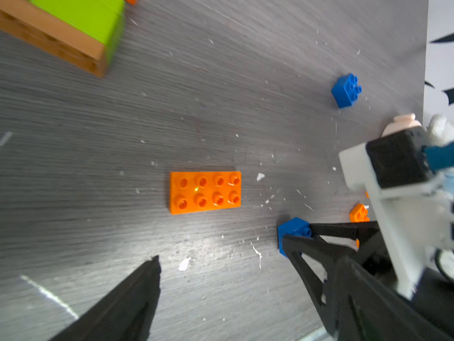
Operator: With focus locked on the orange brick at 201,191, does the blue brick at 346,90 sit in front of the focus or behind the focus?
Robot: behind the focus
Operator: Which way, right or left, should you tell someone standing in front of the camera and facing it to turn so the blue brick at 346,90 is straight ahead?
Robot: left
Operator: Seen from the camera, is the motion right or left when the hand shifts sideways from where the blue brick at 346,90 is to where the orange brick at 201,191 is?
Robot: left
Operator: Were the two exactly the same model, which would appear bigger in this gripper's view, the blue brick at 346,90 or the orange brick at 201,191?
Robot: the orange brick
